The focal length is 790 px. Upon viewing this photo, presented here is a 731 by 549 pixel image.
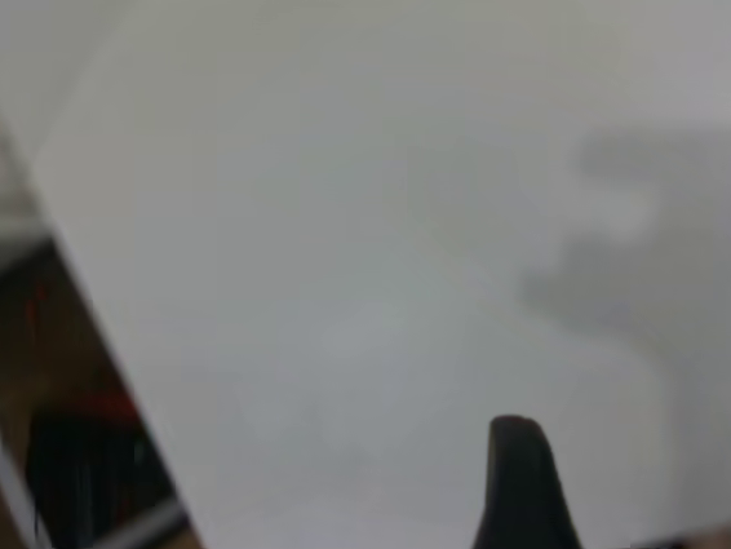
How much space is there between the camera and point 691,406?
478 millimetres

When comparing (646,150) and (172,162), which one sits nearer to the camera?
(646,150)

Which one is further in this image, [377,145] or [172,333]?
[172,333]

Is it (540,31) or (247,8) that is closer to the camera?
(540,31)

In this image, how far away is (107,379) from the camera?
202.1 cm

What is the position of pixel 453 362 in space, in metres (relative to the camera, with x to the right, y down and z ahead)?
(0.060, 0.060, 0.533)

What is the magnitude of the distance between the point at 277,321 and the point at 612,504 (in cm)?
26.3

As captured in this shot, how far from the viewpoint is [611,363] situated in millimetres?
492

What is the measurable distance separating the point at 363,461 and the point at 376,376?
0.066 metres

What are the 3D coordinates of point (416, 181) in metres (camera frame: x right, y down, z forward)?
(0.034, -0.062, 0.523)

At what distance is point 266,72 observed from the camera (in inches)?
21.77

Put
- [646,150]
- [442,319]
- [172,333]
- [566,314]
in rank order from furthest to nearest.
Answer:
1. [172,333]
2. [442,319]
3. [566,314]
4. [646,150]

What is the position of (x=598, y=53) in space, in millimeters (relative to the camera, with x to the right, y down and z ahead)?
(137, -130, 467)

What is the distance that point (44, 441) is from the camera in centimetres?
190.1

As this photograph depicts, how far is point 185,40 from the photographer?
22.57 inches

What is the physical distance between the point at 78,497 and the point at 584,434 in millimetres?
1663

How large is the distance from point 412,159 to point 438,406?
169 millimetres

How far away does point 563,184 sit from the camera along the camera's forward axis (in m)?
0.487

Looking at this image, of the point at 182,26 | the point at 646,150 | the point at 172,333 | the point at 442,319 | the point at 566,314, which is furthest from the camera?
the point at 172,333

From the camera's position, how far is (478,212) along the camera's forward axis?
510 millimetres

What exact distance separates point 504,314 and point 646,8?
201 mm

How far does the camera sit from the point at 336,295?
0.559m

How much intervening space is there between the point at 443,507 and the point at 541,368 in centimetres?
12.5
